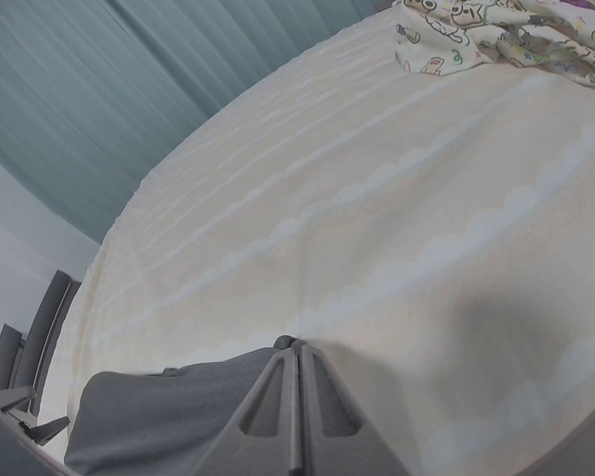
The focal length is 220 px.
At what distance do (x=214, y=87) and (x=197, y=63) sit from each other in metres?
0.178

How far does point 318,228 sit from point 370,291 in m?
0.061

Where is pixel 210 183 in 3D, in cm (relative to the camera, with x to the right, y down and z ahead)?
(-13.9, -8.7, 33.5)

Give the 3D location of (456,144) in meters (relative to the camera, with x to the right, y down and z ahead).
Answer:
(0.112, -0.065, 0.129)

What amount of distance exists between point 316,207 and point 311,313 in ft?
0.266

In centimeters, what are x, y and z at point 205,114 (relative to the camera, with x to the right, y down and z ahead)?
(-57.7, -78.2, 122.7)

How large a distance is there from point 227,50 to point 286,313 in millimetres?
1452

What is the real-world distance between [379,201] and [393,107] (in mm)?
130

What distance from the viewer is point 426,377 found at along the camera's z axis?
0.074 m

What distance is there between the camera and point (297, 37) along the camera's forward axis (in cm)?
99.9

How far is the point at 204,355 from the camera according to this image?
0.141 m

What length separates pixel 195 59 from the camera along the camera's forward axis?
983 millimetres

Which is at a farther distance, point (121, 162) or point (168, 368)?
point (121, 162)

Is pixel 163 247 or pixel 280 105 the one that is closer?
pixel 163 247

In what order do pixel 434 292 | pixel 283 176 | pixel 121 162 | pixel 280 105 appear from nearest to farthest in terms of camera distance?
1. pixel 434 292
2. pixel 283 176
3. pixel 280 105
4. pixel 121 162

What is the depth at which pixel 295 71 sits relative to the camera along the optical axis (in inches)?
23.04

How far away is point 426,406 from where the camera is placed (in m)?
0.067

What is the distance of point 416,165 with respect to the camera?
13.9 cm

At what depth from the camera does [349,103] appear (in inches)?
9.80

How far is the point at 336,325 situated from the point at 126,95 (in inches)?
66.84

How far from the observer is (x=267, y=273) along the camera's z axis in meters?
0.155

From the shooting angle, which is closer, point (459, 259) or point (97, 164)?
point (459, 259)

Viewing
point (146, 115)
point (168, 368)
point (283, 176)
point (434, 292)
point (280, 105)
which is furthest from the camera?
point (146, 115)
